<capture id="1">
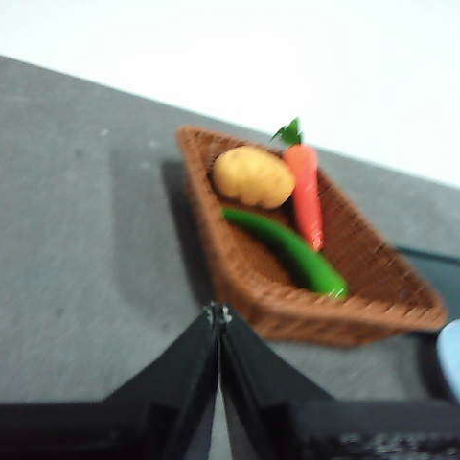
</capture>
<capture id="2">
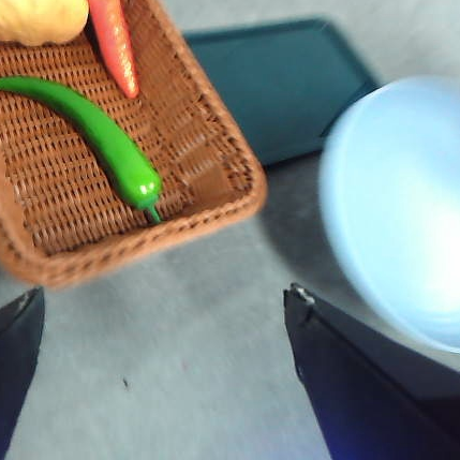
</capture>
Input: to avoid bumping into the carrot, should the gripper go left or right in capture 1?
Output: left
